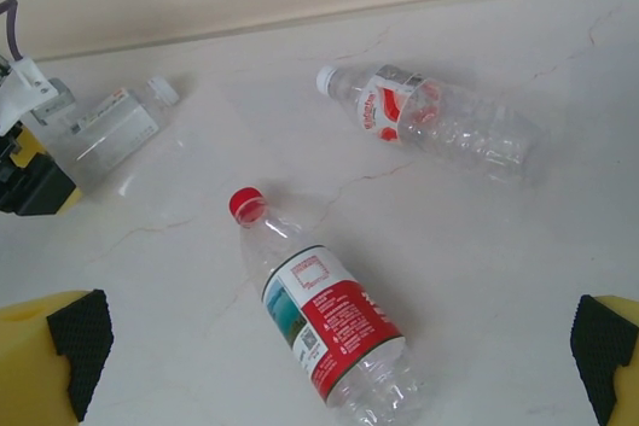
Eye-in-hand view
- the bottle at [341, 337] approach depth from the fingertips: 5.9 inches
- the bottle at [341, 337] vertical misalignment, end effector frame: down 7.0 inches
